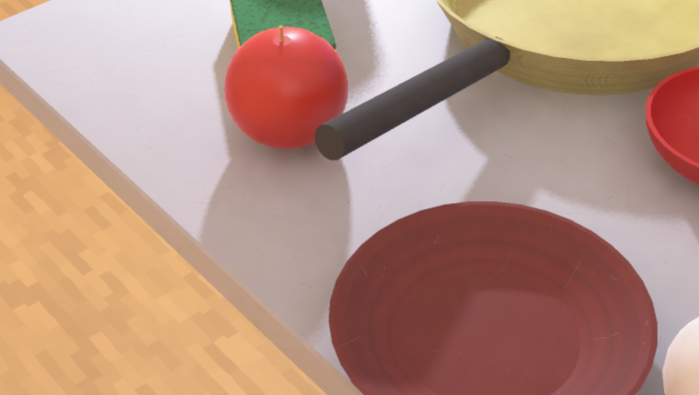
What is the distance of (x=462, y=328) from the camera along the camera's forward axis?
0.571m

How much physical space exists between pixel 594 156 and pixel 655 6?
18.3cm

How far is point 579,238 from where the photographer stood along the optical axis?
0.593 meters

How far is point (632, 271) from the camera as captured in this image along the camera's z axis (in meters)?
0.570

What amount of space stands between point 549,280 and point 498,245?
0.036m

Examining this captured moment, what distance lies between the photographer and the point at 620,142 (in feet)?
2.254

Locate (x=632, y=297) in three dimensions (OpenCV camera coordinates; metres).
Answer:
(0.150, 0.053, 0.560)

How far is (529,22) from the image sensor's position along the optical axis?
78.6 cm

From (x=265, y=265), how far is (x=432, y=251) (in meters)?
0.097

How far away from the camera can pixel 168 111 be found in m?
0.728

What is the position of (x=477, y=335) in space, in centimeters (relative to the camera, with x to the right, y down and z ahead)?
(6.9, 7.4, 56.7)

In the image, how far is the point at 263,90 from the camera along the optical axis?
64.4 centimetres

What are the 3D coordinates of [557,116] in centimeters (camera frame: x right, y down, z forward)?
(13.9, -5.5, 70.9)

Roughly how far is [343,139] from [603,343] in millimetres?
177

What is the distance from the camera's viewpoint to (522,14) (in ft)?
2.604

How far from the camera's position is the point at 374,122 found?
60.6 cm
